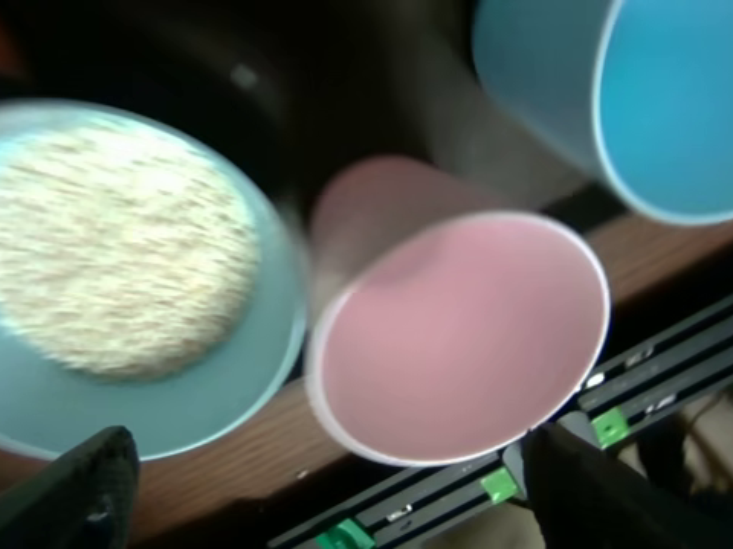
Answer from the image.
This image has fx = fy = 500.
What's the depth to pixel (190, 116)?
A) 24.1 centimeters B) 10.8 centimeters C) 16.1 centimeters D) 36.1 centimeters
C

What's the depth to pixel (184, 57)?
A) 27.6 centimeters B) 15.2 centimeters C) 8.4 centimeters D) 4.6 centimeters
B

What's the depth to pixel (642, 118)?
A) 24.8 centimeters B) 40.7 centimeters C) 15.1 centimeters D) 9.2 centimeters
C

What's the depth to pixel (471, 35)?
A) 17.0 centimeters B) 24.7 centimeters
A

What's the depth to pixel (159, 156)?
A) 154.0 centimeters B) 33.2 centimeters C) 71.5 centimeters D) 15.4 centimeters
D

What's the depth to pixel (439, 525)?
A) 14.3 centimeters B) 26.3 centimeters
B

